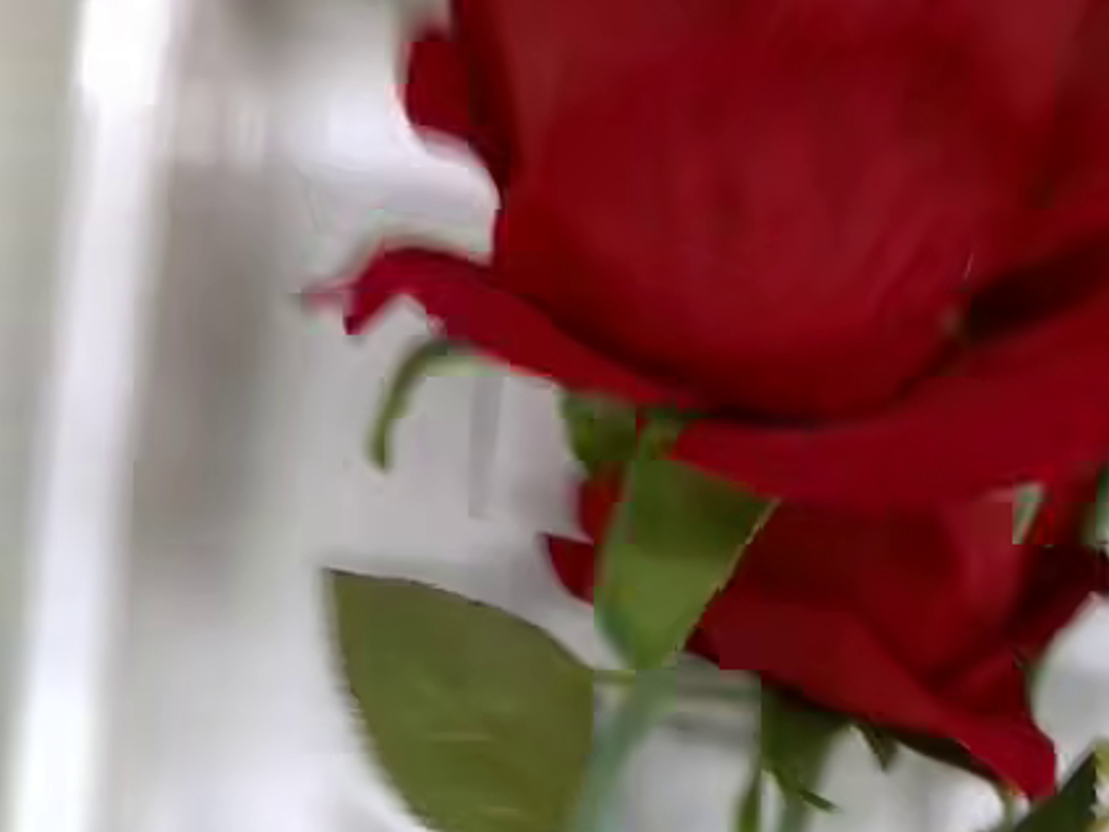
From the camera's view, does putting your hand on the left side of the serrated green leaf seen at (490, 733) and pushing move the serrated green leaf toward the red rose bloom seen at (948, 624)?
Yes.
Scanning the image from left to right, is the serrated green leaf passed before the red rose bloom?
Yes.
